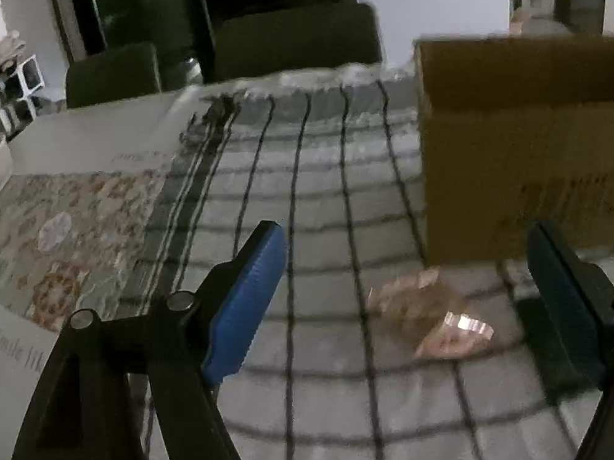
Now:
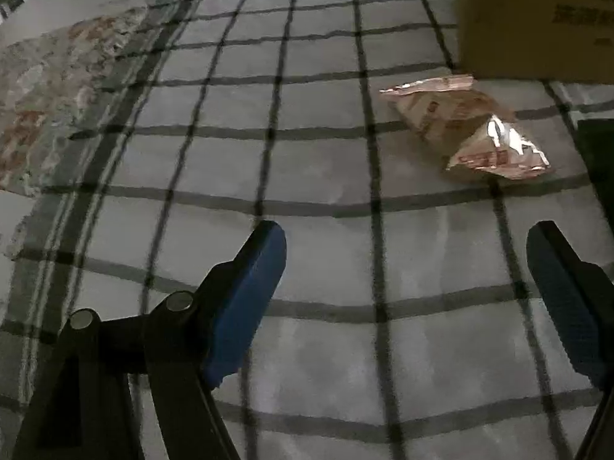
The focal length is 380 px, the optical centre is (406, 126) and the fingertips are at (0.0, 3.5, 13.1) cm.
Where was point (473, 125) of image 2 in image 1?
[434, 321]
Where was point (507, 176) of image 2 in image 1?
[459, 351]
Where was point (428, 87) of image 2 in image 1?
[403, 285]
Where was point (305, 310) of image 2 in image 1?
[328, 441]
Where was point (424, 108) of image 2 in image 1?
[398, 310]
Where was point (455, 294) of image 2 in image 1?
[426, 427]
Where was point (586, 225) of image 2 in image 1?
[520, 376]
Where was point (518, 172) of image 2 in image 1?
[468, 347]
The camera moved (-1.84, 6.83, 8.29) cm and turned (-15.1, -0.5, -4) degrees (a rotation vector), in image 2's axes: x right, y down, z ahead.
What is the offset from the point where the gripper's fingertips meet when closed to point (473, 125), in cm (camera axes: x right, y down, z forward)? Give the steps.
Same point in image 1: (434, 321)
Lens distortion: too large to triangulate
Estimated depth: about 17.0 cm
Right of the camera = (x - centre x) * depth / focal length = (473 - 406) * 17.0 / 380 = 3.0 cm
Down from the camera = (y - centre y) * depth / focal length = (125 - 126) * 17.0 / 380 = 0.0 cm
From the fingertips = (right, down, depth) - fingertips = (3.0, 0.0, 17.0) - (0.0, 3.5, 13.1) = (3.0, -3.5, 3.9) cm
Between the fingers? no
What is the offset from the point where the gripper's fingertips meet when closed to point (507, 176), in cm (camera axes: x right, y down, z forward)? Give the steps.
Same point in image 1: (459, 351)
Lens distortion: large, but it mostly cancels out here
Without the rotation = (459, 351) rotated by (15.1, 0.5, 4) degrees = (446, 235)
Parallax in x = 446 - 507 = -61 px
Pixels from centre = 446 - 406 = 40 px
Depth = (focal length * move right - pixels from centre * move ahead) / parallax = (380 * (-1.84) - 40 * 8.29) / (-61) = (-699.2 - 331.6) / (-61) = -1030.8 / (-61) = 16.9 cm
Right of the camera: about 4.7 cm
Down from the camera: about 2.3 cm
From the fingertips = (right, down, depth) - fingertips = (4.7, 2.3, 16.9) - (0.0, 3.5, 13.1) = (4.7, -1.2, 3.8) cm
Between the fingers? no
